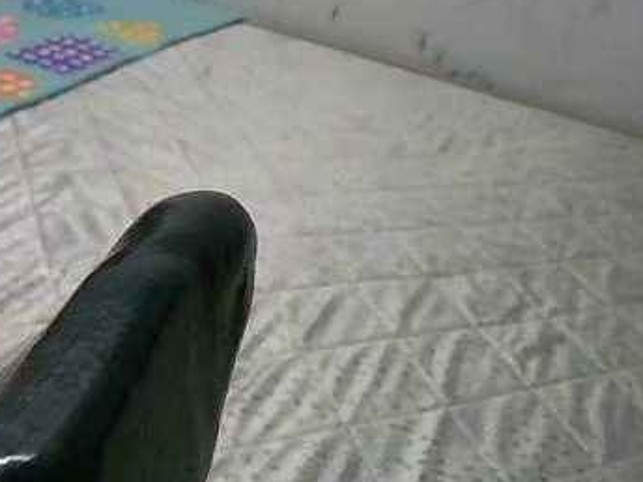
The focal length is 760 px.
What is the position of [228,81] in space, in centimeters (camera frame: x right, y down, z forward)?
(-15.0, -26.7, 128.9)

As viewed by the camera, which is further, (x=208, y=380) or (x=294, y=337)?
(x=294, y=337)

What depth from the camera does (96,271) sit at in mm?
84

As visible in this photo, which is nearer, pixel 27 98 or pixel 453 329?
pixel 453 329

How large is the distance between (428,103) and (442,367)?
0.707 m

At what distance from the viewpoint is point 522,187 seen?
1104mm

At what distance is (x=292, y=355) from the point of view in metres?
0.731

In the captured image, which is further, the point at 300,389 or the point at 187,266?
the point at 300,389

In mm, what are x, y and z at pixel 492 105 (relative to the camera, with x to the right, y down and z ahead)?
(320, -252, 1380)

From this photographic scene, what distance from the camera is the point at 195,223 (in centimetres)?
9.3

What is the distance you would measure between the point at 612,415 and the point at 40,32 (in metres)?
1.103

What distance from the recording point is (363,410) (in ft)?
2.237

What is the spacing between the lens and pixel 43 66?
4.016 ft

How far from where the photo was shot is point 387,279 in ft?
2.815

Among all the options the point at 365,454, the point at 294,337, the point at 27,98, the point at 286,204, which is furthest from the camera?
the point at 27,98

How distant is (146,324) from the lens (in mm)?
73

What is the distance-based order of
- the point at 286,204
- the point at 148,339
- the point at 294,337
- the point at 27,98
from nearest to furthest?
the point at 148,339 → the point at 294,337 → the point at 286,204 → the point at 27,98

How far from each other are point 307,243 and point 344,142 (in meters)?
0.300

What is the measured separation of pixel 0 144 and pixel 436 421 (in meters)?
0.661

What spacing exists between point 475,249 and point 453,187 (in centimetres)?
15.9

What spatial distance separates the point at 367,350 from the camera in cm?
75.1

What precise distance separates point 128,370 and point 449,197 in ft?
3.288

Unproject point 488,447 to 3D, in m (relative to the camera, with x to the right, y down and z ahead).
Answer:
(0.147, 0.181, 0.661)
